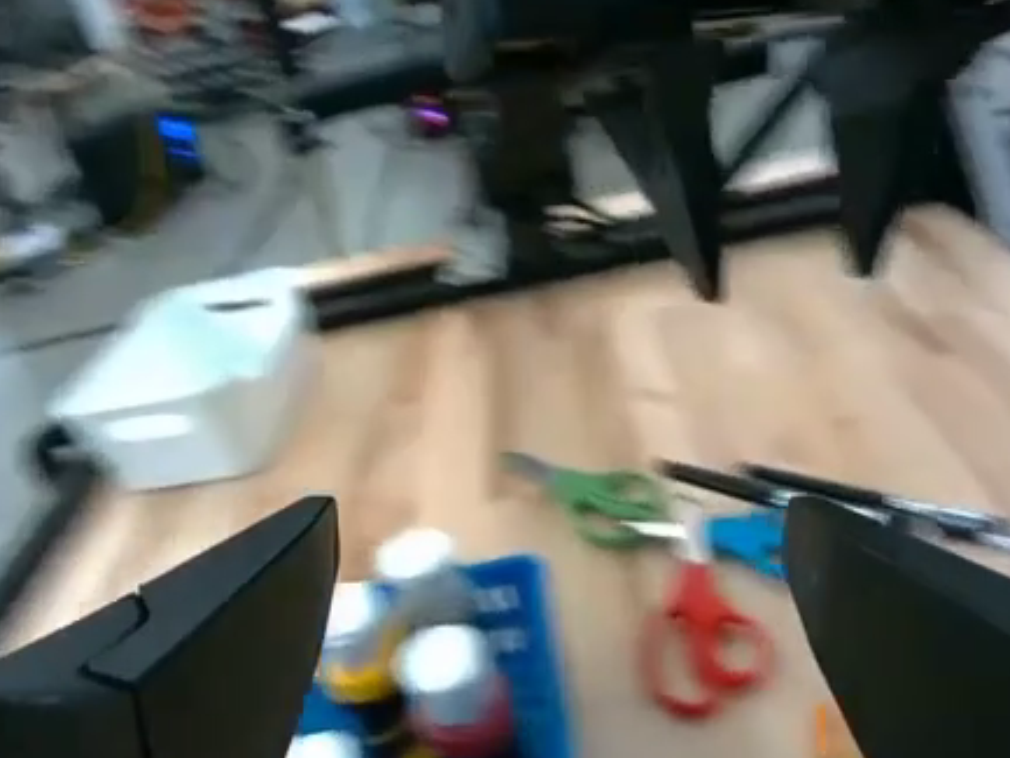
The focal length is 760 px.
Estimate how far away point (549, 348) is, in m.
0.606
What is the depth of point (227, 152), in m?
4.898
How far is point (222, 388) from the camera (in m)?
0.525
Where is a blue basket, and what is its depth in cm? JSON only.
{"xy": [514, 595], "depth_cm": 34.9}
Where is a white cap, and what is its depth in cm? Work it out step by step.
Location: (446, 665)
Edge pixels: (445, 626), (445, 726)
Apparent size = 726 - 626 = 100 px
Real size ≈ 3.3 cm
Distance = focal length × real size / apparent size = 760 × 3.3 / 100 = 25.1 cm
